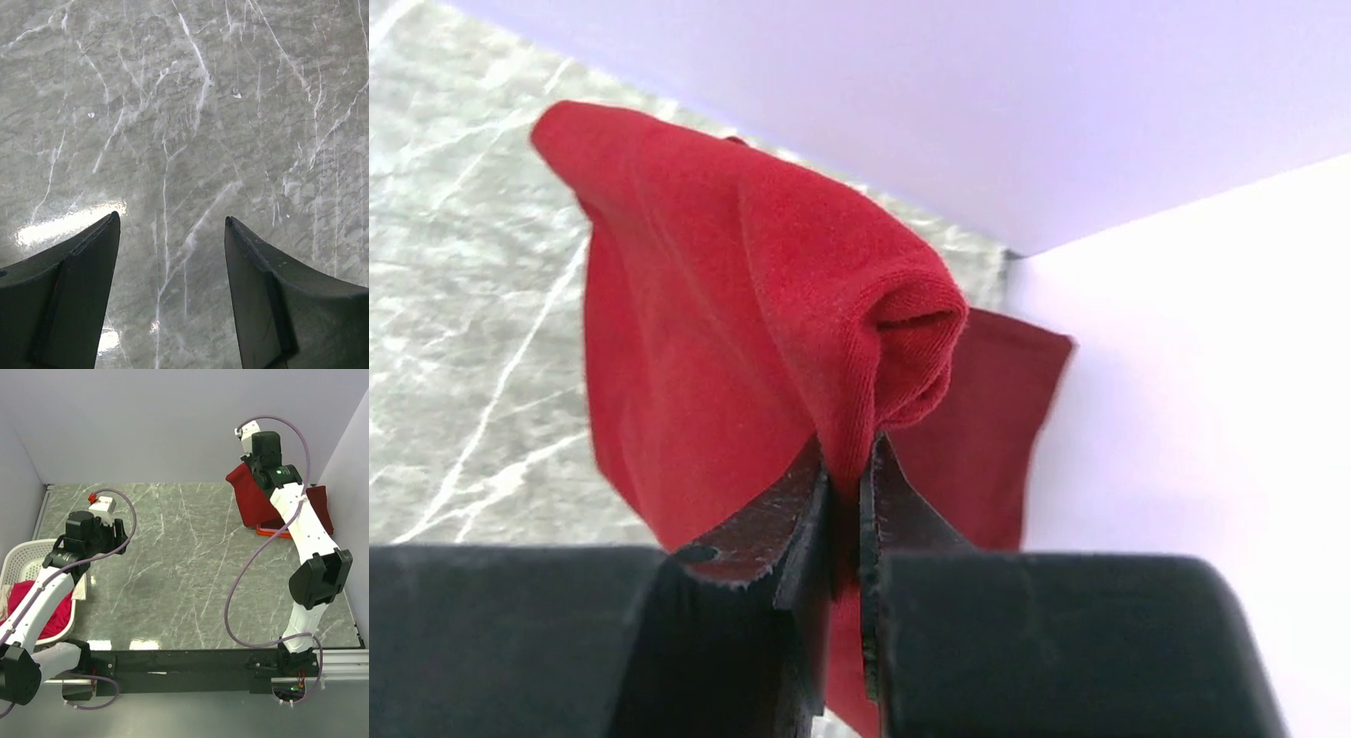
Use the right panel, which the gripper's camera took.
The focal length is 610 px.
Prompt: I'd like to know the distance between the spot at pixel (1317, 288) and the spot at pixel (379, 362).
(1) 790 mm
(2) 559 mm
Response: 2

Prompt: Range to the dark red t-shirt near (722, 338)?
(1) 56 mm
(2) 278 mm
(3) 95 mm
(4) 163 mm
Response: 4

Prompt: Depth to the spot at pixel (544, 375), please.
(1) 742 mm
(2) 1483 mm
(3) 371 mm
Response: 3

